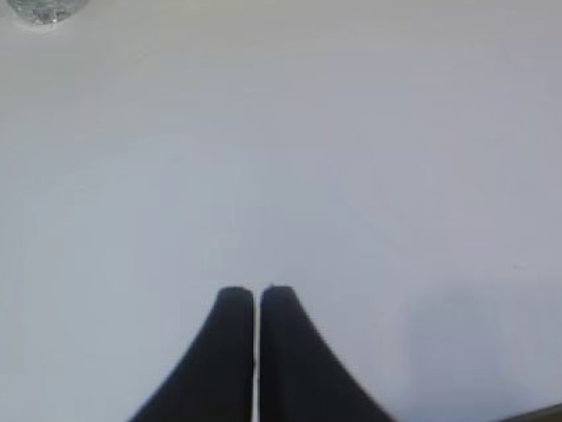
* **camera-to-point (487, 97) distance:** 43.6 cm
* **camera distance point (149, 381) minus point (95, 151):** -8.0 cm
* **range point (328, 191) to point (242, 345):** 30.5 cm
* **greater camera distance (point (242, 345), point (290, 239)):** Point (290, 239)
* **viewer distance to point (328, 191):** 39.7 cm
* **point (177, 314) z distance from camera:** 35.7 cm
